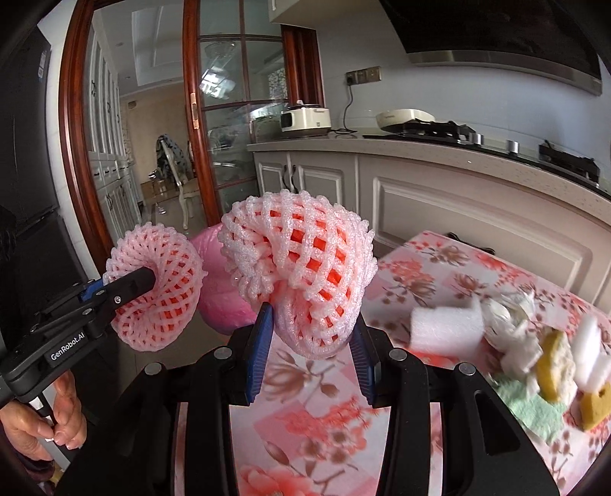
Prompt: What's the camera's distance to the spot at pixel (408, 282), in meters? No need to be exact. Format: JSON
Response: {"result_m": 0.36}

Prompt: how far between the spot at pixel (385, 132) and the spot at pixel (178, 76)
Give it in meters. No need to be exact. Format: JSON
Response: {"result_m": 4.68}

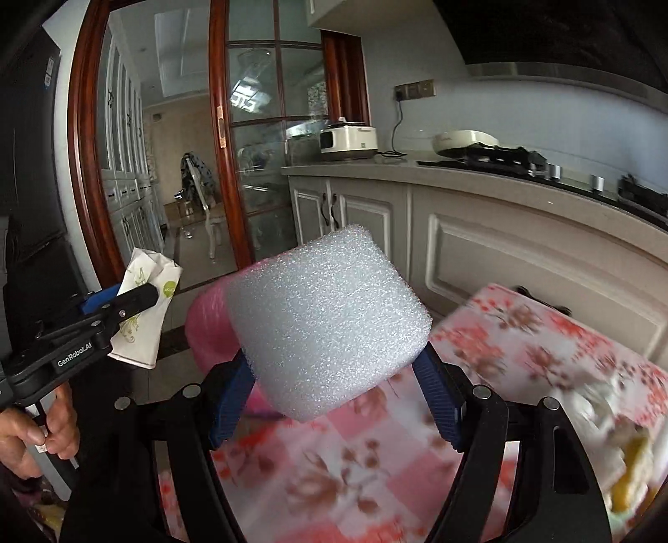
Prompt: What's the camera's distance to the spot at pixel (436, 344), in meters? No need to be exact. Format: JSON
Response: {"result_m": 0.32}

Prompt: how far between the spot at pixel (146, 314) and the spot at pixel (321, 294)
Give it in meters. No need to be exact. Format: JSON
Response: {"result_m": 0.15}

